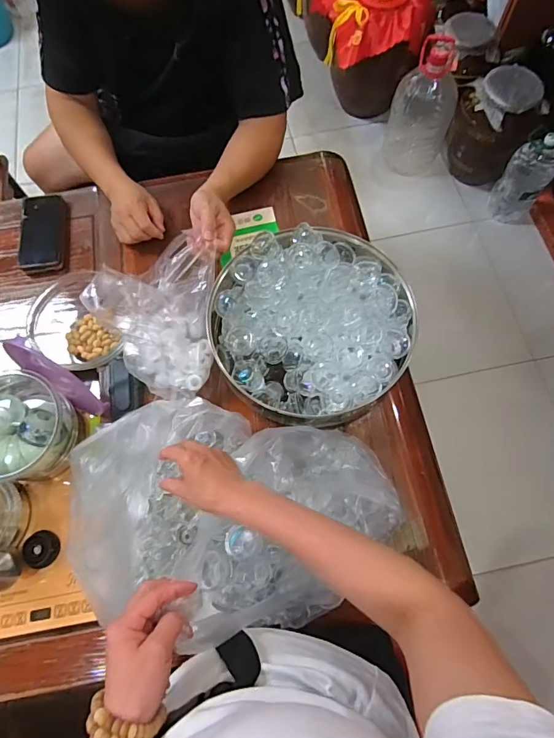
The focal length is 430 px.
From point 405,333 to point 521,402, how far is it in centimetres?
98.9

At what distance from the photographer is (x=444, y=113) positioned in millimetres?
1459

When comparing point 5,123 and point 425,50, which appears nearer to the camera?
point 425,50

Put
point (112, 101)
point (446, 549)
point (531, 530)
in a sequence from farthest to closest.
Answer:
point (531, 530) → point (112, 101) → point (446, 549)

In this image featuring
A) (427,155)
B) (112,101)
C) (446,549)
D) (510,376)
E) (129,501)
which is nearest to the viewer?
(129,501)

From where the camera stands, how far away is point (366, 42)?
4.665ft

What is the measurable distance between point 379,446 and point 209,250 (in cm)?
40.7

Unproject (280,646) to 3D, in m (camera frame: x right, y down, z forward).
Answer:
(0.004, 0.277, 0.427)

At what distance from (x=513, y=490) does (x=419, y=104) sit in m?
1.30

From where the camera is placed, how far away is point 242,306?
688 millimetres

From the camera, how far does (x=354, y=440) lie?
63.1 cm

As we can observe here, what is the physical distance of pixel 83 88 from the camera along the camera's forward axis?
2.707 ft

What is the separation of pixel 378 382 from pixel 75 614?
1.824 ft

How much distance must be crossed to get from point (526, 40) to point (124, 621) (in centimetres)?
199.3

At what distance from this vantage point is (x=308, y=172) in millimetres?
851

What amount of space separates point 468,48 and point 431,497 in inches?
60.24

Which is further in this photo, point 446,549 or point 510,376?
point 510,376

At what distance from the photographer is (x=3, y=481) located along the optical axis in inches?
25.61

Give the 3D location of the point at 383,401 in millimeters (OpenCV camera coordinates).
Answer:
(176, 53, 707)

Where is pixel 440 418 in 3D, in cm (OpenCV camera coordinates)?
(58.5, 17.7, 153.1)

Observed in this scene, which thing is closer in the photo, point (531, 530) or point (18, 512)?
point (18, 512)

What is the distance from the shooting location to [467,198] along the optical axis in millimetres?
1575

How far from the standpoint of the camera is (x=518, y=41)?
4.861 ft
